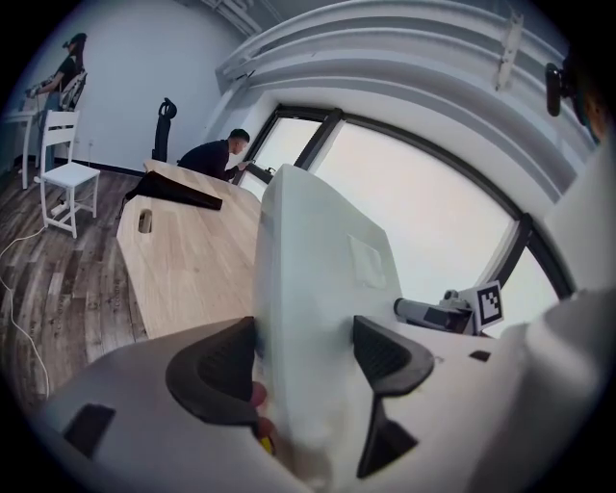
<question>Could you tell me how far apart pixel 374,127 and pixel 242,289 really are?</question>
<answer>About 137.9 centimeters.</answer>
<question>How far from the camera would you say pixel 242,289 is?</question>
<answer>About 28.6 centimeters.</answer>
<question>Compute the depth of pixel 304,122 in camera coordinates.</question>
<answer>About 125.4 centimeters.</answer>
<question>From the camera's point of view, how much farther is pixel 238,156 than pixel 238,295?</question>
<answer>About 125.9 centimeters.</answer>
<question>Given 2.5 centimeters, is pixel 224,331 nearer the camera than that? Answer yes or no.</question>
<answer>No.</answer>
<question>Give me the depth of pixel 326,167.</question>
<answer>About 116.1 centimeters.</answer>
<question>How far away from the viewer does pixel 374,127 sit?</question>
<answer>About 90.1 centimeters.</answer>
